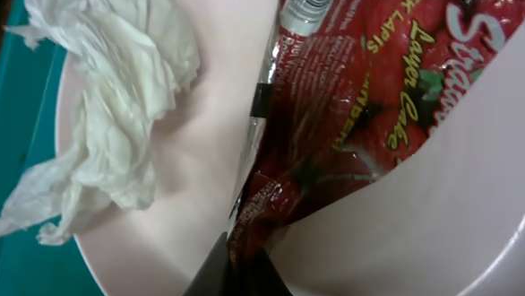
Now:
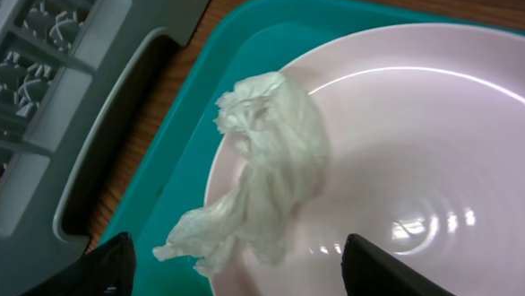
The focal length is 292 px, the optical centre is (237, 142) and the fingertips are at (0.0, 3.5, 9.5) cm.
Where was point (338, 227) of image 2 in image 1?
[227, 145]
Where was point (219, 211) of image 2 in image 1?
[67, 156]
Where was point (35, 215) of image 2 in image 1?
out of view
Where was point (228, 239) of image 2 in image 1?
[72, 189]
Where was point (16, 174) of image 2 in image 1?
out of view
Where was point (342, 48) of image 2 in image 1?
out of view
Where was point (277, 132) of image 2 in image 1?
[104, 28]
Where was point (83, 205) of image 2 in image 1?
out of view
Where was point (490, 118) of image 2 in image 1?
out of view
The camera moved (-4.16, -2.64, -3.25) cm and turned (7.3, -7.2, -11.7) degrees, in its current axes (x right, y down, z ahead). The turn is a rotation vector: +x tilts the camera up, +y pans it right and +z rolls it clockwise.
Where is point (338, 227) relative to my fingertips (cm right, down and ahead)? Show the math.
Same point in image 1: (227, 145)
Lens distortion: small
Without the rotation = (227, 145) rotated by (-7.3, 7.2, 11.7) degrees = (259, 184)
Disparity in x = 259 - 338 = -79 px
Pixels from centre = 259 - 237 = 22 px
Depth = (focal length * move right - pixels from centre * move ahead) / disparity = (292 * (-4.16) - 22 * (-3.25)) / (-79) = (-1214.72 - (-71.5)) / (-79) = -1143.22 / (-79) = 14.5 cm
Right of the camera = (x - centre x) * depth / focal length = (338 - 237) * 14.5 / 292 = 5.0 cm
Down from the camera = (y - centre y) * depth / focal length = (227 - 142) * 14.5 / 292 = 4.2 cm
From the fingertips = (right, down, depth) - fingertips = (5.0, 4.2, 14.5) - (0.0, 3.5, 9.5) = (5.0, 0.7, 5.0) cm
Between the fingers? no
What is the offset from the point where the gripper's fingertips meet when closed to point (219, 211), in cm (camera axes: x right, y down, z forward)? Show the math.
Same point in image 1: (67, 156)
Lens distortion: small
Without the rotation = (67, 156) rotated by (-7.3, 7.2, 11.7) degrees = (109, 162)
Disparity in x = 109 - 219 = -110 px
Pixels from centre = 109 - 237 = -128 px
Depth = (focal length * move right - pixels from centre * move ahead) / disparity = (292 * (-4.16) - (-128) * (-3.25)) / (-110) = (-1214.72 - 416) / (-110) = -1630.72 / (-110) = 14.8 cm
Right of the camera = (x - centre x) * depth / focal length = (219 - 237) * 14.8 / 292 = -0.9 cm
Down from the camera = (y - centre y) * depth / focal length = (211 - 142) * 14.8 / 292 = 3.5 cm
From the fingertips = (right, down, depth) - fingertips = (-0.9, 3.5, 14.8) - (0.0, 3.5, 9.5) = (-0.9, 0.0, 5.3) cm
Between the fingers? no
